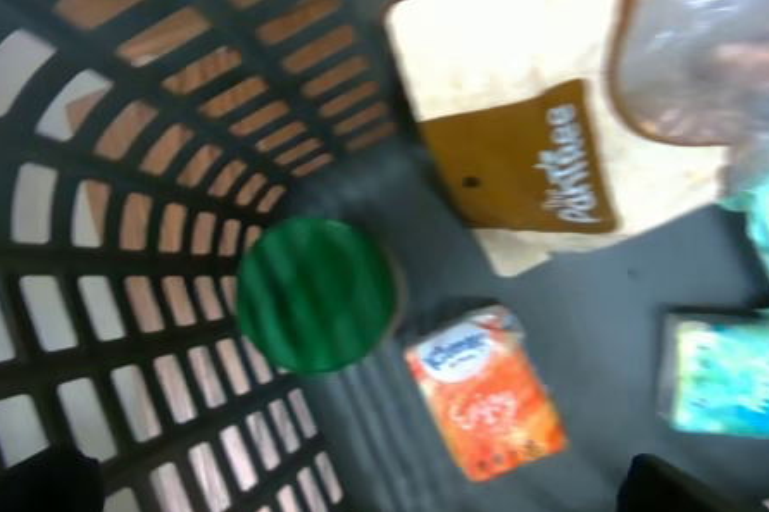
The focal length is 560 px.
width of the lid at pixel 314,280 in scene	6.5 cm
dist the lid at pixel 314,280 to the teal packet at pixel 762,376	19.7 cm
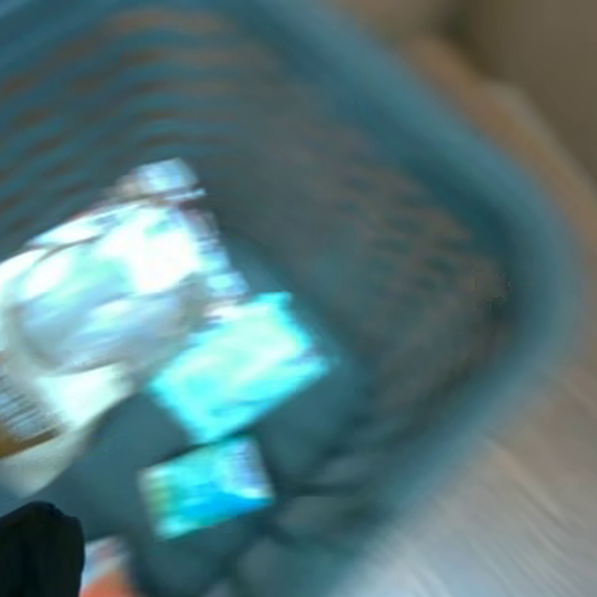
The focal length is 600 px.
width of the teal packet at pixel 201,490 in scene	5.2 cm
